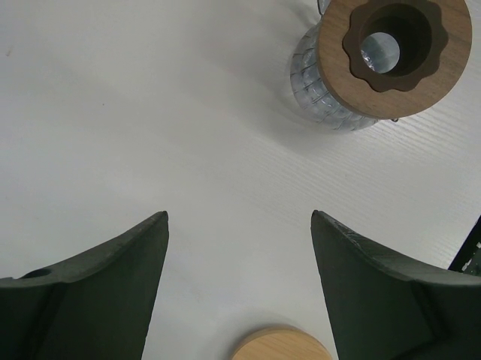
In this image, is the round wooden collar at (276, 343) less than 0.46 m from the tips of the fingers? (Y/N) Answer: Y
